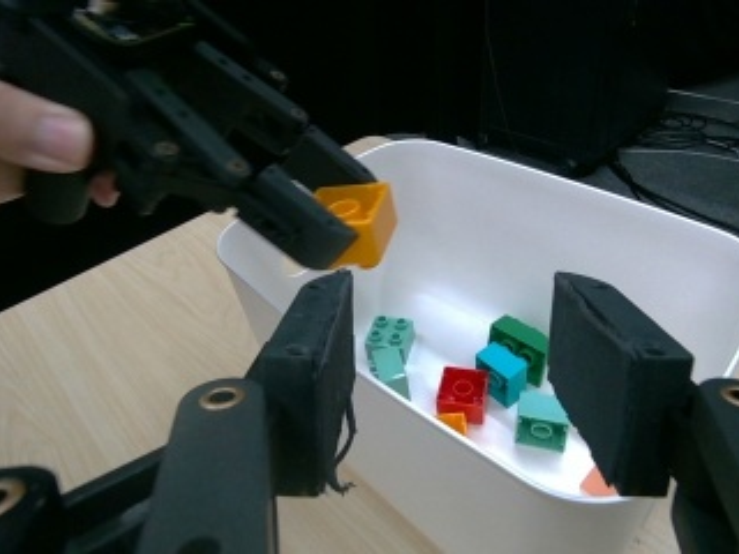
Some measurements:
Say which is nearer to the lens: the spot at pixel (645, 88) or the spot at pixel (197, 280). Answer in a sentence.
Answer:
Checking the spot at pixel (645, 88) against the spot at pixel (197, 280), the one with less depth is the spot at pixel (197, 280).
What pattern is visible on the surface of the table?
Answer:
A light wood grain
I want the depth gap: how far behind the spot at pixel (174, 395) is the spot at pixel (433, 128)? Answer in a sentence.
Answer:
The spot at pixel (433, 128) is farther from the camera than the spot at pixel (174, 395) by 135.4 centimeters.
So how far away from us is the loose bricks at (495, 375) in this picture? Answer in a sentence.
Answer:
The estimated depth of the loose bricks at (495, 375) from the camera is 33.8 centimeters.
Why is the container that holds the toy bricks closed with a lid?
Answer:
The container is not closed with a lid; it is open at the top.
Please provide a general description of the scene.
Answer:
A white open container holding several colourful toy bricks stands on a light wooden surface. Above it, a hand is holding a black gripper device that grasps an orange brick. Two dark gripper fingers extend into the foreground, and black cables lie in the background.
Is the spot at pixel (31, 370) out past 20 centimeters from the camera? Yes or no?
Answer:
Yes
